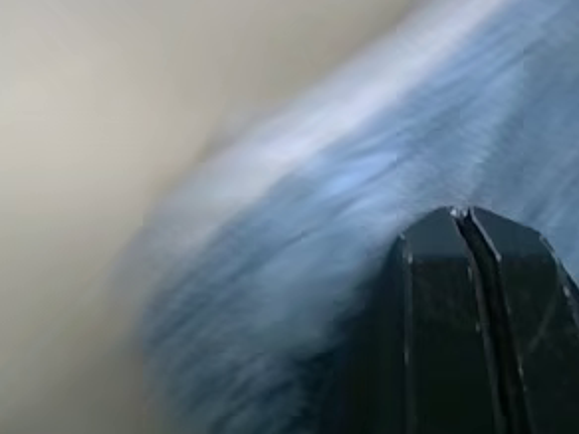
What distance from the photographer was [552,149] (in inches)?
4.14

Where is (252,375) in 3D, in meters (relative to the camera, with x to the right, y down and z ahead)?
(-0.004, 0.016, 0.081)

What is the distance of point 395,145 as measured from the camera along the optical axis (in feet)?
0.336

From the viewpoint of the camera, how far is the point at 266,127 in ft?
0.345

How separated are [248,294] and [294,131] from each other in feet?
0.086

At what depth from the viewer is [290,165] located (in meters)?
0.096

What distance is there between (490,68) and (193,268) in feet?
0.179

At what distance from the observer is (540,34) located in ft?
0.386

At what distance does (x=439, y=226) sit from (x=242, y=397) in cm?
2.7

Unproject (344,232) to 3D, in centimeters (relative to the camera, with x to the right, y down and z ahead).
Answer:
(0.6, 0.2, 9.1)

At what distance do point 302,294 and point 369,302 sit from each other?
0.037ft

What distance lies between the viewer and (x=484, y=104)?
0.109 metres

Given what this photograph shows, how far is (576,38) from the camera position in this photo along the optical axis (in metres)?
0.118

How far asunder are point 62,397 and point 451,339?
5.0 cm

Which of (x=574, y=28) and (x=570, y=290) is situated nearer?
(x=570, y=290)

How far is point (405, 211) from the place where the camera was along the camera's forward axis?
0.095 m

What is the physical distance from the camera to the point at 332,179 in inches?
3.76

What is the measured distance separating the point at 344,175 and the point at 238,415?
0.105 feet

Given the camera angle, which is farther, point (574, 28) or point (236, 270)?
point (574, 28)

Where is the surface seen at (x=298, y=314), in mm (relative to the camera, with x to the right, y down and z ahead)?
(1, 10, 84)

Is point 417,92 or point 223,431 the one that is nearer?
point 223,431
